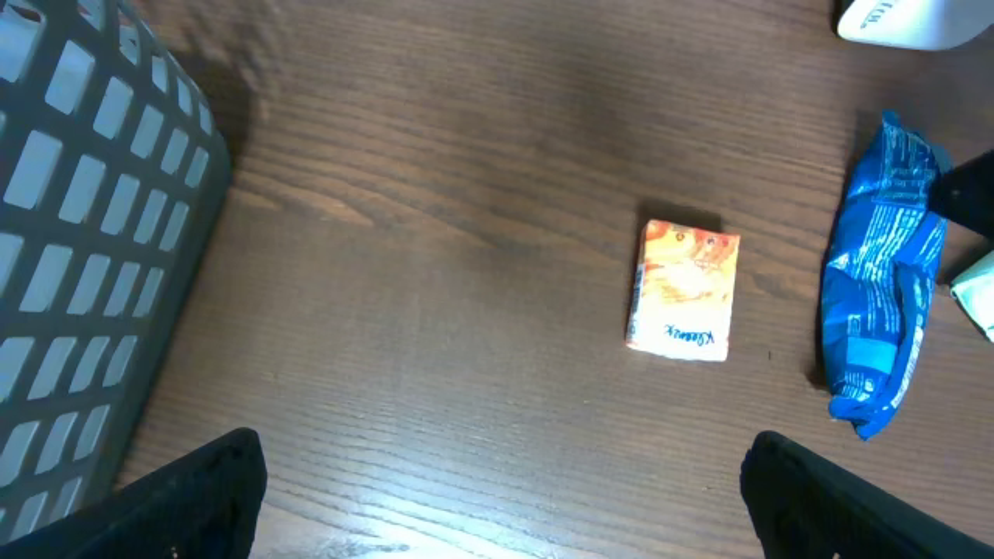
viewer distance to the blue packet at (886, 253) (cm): 29.9
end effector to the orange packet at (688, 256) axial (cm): 19.4
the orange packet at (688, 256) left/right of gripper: right
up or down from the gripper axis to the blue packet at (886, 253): down
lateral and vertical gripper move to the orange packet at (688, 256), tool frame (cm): right: 10.7, down: 4.2
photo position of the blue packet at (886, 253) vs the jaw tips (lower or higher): higher
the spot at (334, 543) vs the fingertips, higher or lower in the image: lower
